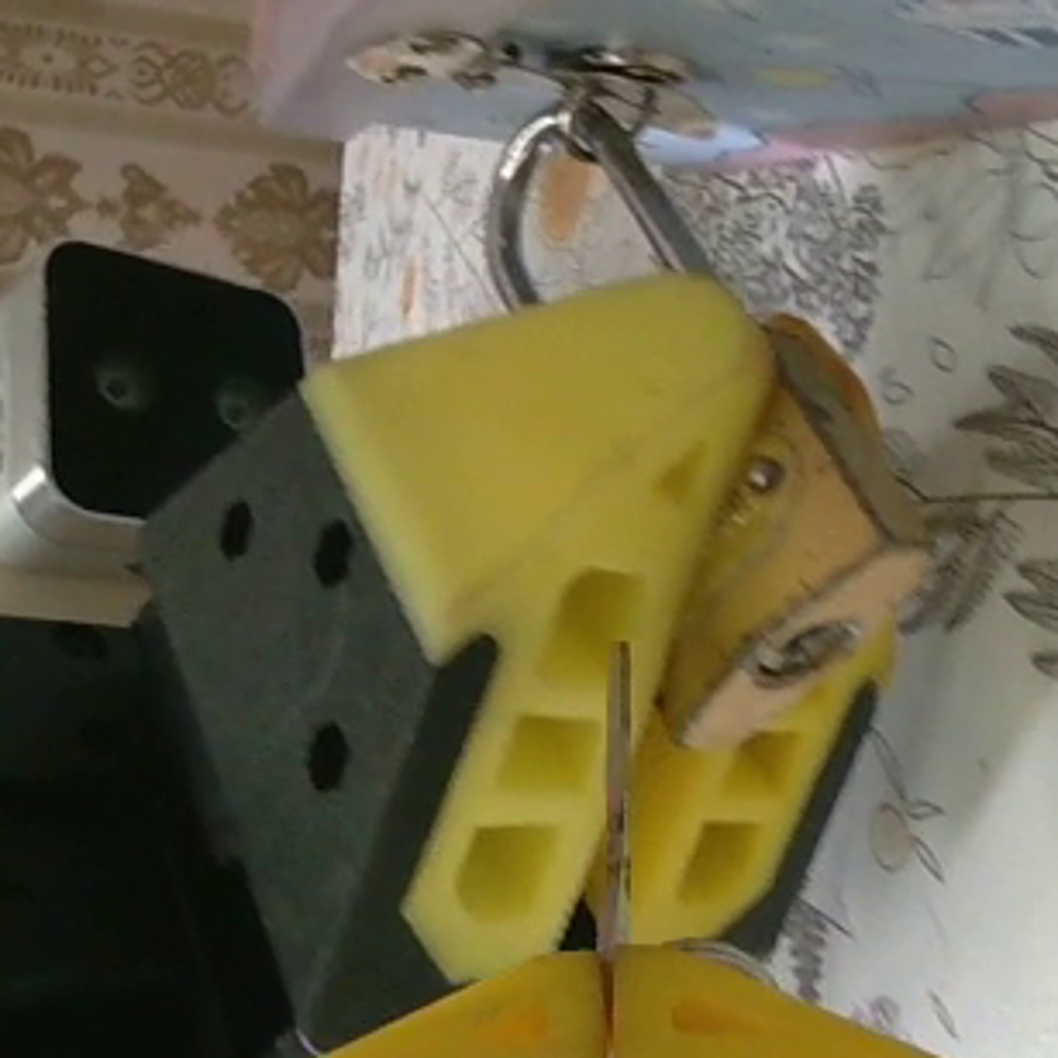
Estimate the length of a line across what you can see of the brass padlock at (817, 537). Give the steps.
Physical size ≈ 3.3 cm
Endpoints: (764, 729), (860, 384)
Size in the image = √((860 - 764)² + (729 - 384)²) = 358 px
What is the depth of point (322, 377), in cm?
12.3
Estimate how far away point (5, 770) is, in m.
0.135
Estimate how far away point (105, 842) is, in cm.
13.9
